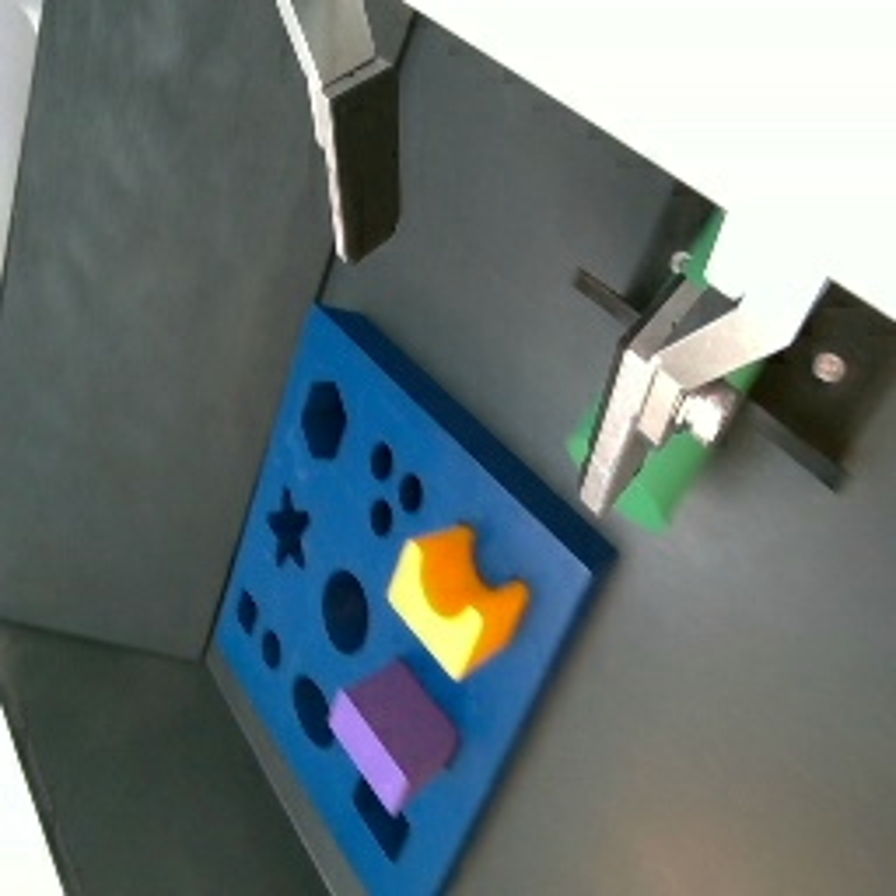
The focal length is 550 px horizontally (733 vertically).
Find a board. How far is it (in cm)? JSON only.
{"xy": [351, 526], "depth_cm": 36.0}
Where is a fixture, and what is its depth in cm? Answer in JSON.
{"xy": [813, 393], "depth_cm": 25.3}
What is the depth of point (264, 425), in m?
0.465
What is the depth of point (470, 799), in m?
0.314
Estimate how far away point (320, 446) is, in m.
0.388
